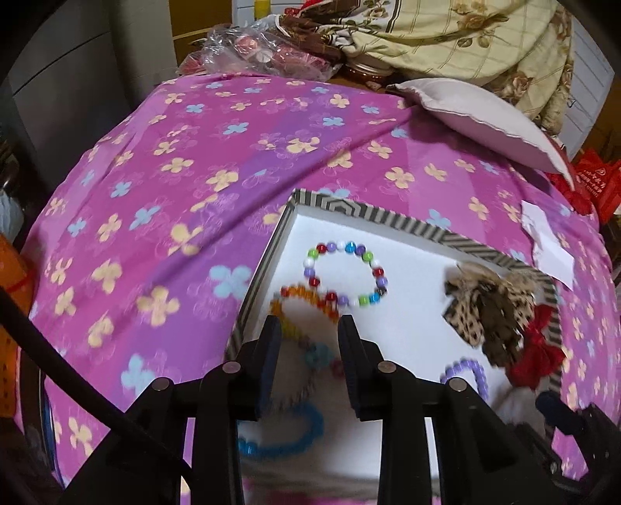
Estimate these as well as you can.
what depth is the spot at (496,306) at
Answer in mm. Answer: 174 millimetres.
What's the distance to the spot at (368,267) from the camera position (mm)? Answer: 213 millimetres.
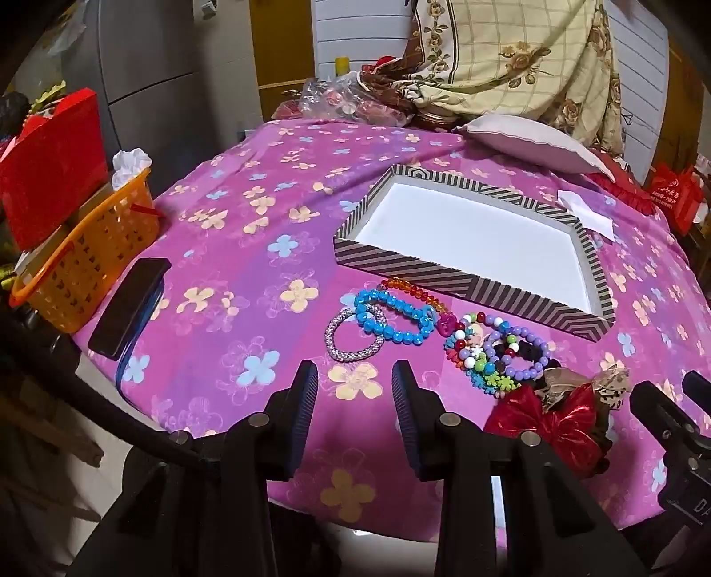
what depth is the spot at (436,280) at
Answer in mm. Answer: 263 millimetres.
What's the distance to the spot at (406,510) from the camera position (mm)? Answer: 148 millimetres.
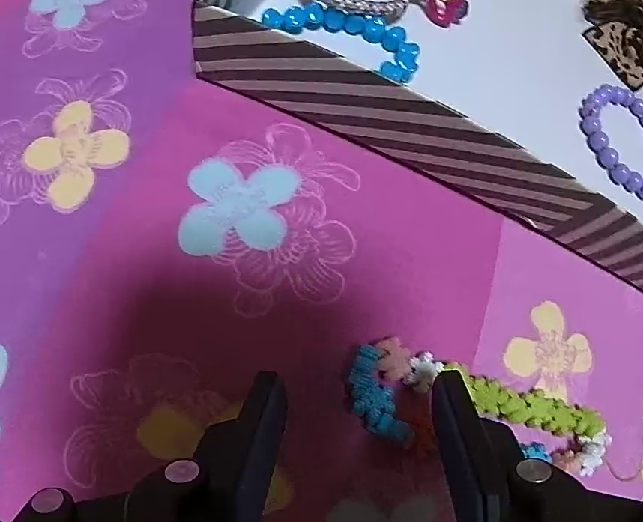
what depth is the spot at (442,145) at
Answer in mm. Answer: 143 millimetres.
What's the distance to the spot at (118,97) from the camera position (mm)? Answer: 151 millimetres.
